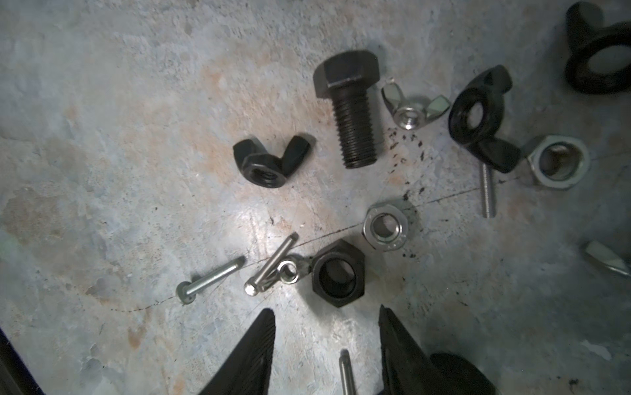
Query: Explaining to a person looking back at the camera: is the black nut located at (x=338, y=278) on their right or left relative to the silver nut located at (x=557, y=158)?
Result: right
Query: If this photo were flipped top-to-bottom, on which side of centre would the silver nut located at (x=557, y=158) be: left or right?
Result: right
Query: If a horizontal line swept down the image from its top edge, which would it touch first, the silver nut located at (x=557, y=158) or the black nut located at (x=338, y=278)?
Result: the silver nut
